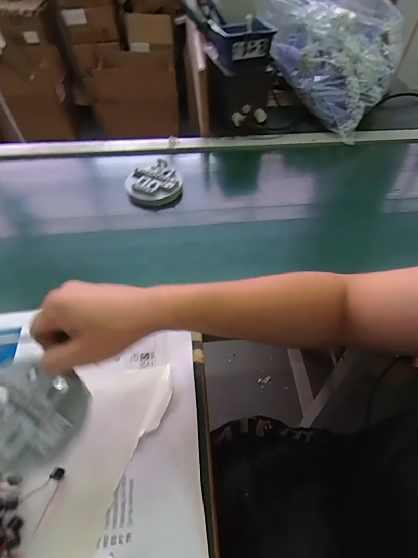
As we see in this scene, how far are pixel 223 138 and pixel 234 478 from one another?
668 mm

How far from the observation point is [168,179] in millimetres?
641

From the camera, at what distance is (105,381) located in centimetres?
40.3

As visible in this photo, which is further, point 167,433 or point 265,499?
point 265,499

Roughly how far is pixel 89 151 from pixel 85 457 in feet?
1.99

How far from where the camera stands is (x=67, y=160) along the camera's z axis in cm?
74.4

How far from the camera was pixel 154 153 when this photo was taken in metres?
0.74

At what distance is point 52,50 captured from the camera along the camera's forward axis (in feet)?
6.89

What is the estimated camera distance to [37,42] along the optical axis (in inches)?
81.59

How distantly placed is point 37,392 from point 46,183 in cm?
59.8

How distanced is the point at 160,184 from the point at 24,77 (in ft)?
5.01

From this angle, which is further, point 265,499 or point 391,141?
point 391,141

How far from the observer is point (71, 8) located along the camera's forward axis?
190.5cm

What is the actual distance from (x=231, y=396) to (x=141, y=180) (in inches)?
32.25

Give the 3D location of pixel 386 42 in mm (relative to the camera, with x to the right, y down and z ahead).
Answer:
(383, -497, 728)

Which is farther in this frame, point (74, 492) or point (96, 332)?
point (74, 492)

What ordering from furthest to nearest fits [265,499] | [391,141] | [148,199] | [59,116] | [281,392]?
[59,116]
[281,392]
[391,141]
[148,199]
[265,499]

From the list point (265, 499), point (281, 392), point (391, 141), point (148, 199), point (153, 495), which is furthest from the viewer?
point (281, 392)

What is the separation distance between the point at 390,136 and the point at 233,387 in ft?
2.91

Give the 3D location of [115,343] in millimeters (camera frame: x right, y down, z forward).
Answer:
(-82, 60, 297)

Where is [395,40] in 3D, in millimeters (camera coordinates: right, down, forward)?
(401, -501, 726)

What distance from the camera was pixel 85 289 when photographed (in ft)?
1.02

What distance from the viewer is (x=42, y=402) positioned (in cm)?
30.3
